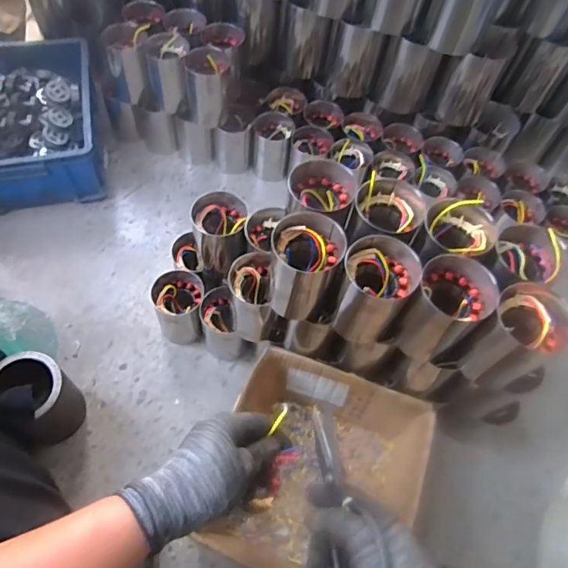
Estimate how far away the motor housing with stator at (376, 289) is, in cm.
65.0
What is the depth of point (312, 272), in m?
0.605
